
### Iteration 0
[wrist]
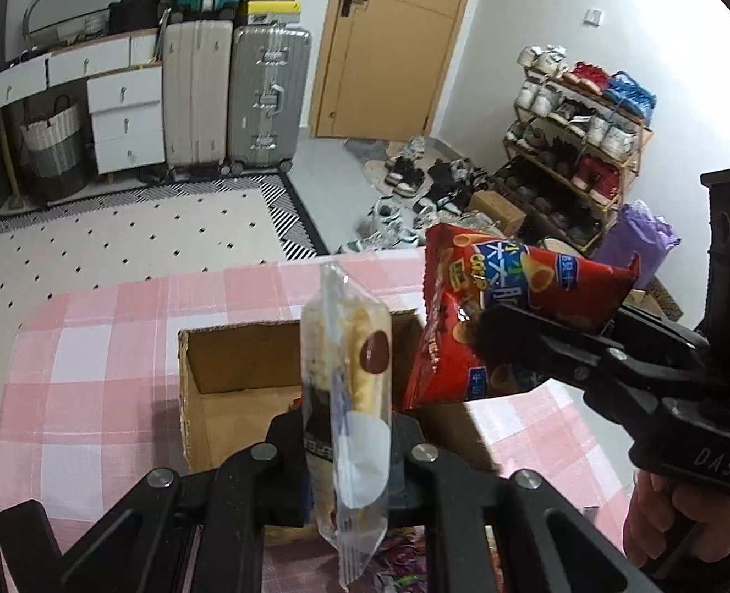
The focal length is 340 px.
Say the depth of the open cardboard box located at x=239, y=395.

about 0.35 m

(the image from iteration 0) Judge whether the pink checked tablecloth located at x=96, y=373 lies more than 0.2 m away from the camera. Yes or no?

yes

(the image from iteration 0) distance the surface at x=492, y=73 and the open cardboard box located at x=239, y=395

about 3.01 m


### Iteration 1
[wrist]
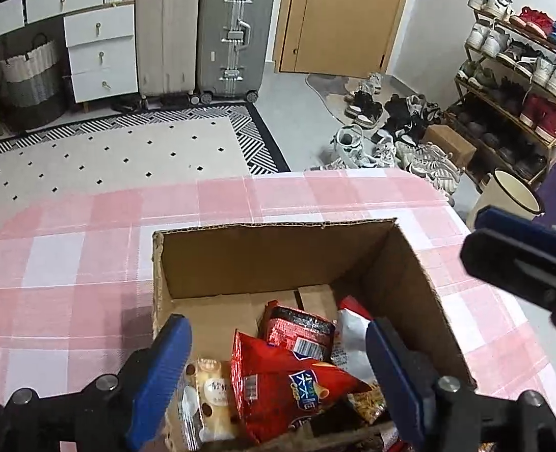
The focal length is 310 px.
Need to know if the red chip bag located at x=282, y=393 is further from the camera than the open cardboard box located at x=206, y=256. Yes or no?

no

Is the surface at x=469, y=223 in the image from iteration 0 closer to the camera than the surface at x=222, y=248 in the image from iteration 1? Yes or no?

no

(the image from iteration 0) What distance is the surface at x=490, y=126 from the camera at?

about 2.45 m


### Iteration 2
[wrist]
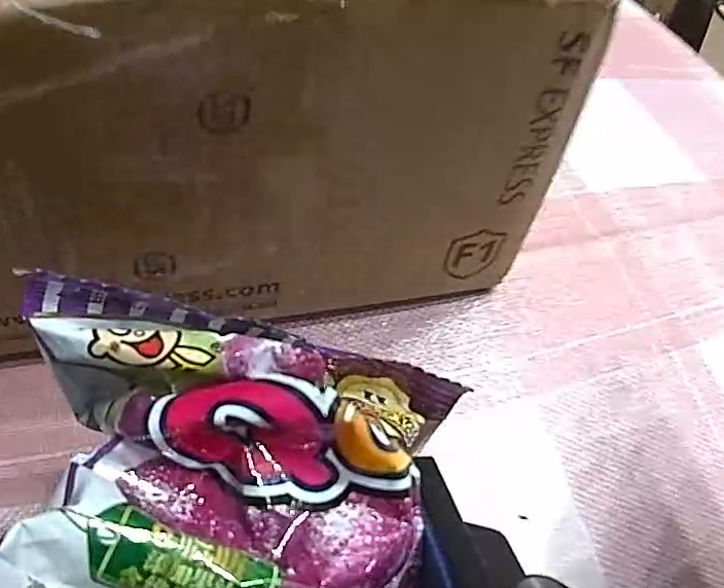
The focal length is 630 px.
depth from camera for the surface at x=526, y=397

about 0.17 m

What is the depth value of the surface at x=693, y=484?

about 0.16 m

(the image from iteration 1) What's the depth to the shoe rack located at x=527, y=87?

about 1.44 m

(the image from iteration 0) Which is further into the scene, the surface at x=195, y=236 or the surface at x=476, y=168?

the surface at x=476, y=168

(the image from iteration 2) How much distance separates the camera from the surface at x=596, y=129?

about 0.27 m

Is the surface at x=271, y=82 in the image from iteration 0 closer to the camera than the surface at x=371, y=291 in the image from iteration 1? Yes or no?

no

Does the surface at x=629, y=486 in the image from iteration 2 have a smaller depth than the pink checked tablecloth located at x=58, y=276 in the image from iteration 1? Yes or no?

yes

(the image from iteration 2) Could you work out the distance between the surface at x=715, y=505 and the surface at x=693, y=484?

about 0.01 m

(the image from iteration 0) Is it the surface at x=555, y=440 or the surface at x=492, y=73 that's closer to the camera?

the surface at x=555, y=440

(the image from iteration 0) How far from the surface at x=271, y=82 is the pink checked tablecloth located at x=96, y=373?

about 1.66 m

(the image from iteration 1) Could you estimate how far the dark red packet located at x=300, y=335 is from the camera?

about 0.29 m

